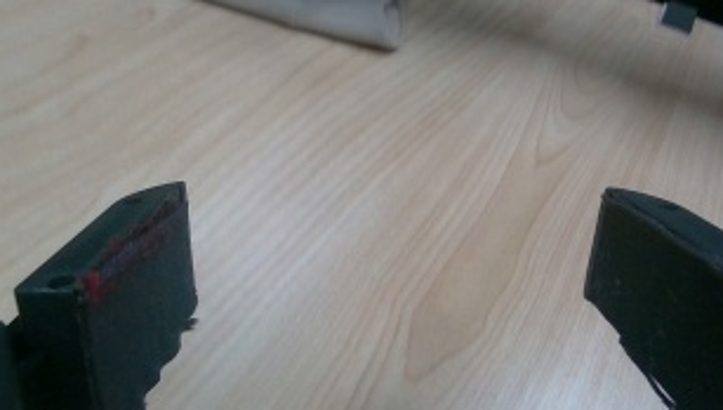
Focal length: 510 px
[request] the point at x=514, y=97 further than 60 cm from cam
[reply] no
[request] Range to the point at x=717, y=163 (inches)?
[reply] 10.3 in
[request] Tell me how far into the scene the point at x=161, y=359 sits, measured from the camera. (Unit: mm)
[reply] 82 mm
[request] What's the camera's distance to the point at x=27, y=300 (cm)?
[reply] 6.1 cm
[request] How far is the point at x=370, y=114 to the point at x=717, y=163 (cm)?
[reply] 17.6 cm
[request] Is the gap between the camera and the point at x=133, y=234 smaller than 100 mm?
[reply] yes
